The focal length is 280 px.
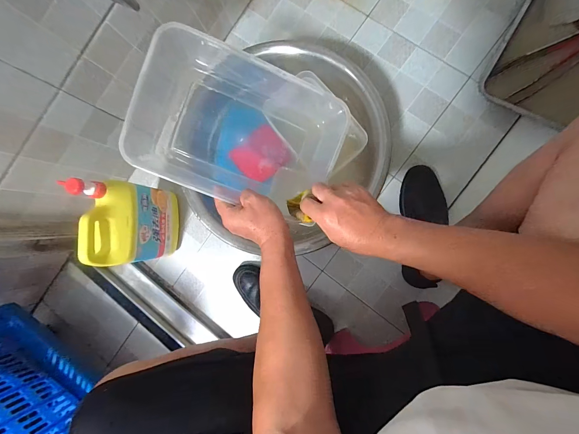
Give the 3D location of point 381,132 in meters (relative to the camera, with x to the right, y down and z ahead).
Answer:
(0.192, -0.176, 0.577)

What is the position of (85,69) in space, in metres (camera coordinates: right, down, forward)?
(-0.382, -0.277, 0.520)

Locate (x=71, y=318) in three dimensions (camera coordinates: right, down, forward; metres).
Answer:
(-0.614, 0.288, 0.783)

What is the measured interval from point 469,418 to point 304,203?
0.294m

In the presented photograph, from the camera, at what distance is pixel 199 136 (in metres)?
0.669

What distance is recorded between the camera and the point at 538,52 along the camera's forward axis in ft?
2.066

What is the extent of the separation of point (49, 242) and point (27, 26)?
1.634 feet

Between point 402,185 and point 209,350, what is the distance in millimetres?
561

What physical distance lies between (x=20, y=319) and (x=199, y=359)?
1.863 ft

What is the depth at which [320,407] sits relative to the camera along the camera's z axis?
31.0cm

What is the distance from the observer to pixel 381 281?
2.303 feet

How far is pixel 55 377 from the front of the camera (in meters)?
0.597

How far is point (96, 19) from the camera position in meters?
0.487

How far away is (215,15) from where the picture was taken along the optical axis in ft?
2.249

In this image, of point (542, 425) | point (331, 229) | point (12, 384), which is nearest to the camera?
point (542, 425)

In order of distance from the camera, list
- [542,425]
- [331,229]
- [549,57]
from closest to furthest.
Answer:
1. [542,425]
2. [331,229]
3. [549,57]

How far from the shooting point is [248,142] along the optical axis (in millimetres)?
666

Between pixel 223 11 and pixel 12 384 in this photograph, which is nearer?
pixel 12 384

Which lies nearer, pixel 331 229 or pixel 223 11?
pixel 331 229

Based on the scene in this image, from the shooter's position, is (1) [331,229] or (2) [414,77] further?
(2) [414,77]

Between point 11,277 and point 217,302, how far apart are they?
19.76 inches

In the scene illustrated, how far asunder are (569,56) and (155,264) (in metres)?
1.123

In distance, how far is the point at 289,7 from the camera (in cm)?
74.1
